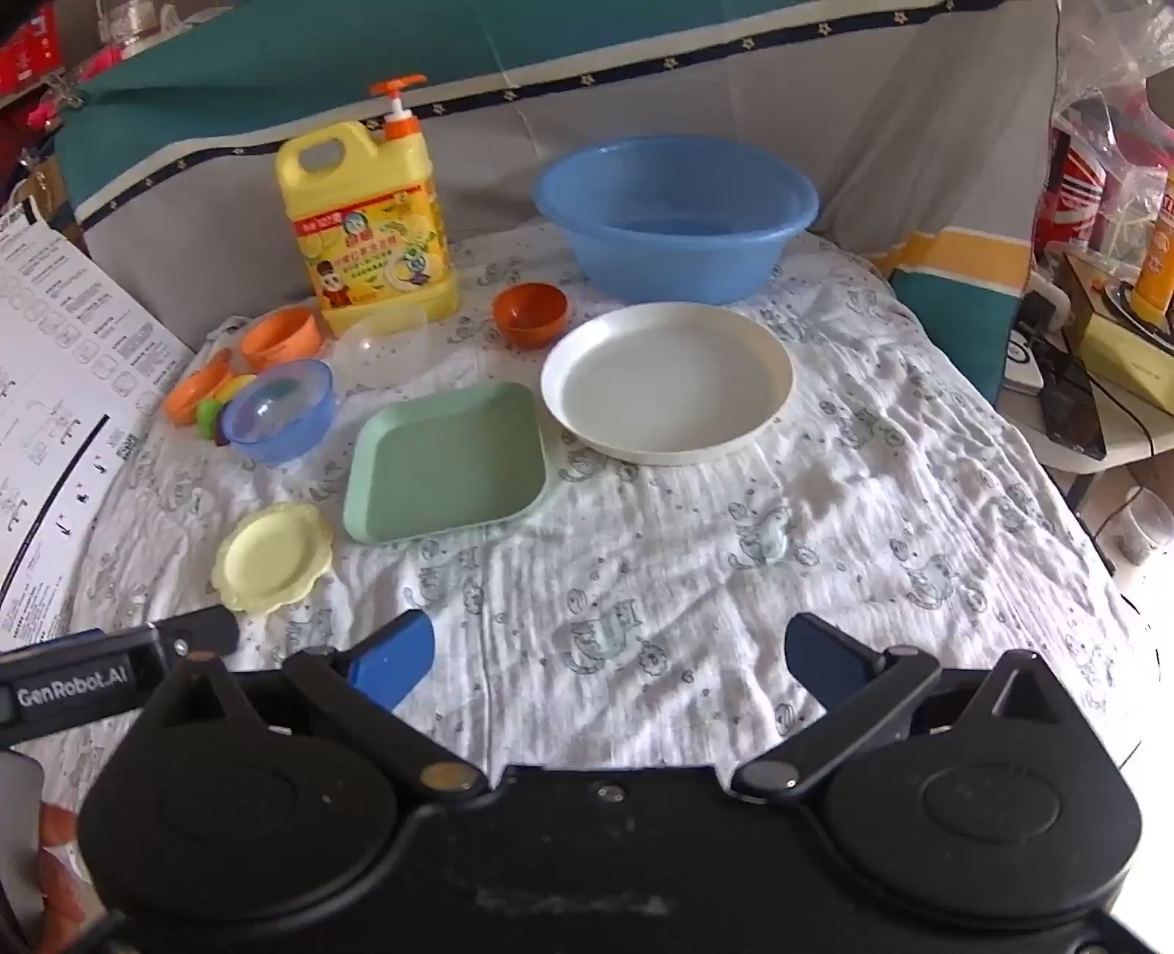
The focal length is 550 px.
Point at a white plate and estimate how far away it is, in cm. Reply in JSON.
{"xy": [666, 382], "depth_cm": 41.6}
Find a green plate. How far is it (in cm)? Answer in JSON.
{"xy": [442, 461], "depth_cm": 38.2}
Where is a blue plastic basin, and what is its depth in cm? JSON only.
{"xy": [658, 216], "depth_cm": 59.6}
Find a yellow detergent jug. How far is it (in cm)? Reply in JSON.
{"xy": [365, 216], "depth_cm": 42.8}
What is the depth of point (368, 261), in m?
0.46
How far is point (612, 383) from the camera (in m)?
0.42
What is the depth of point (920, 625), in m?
0.26
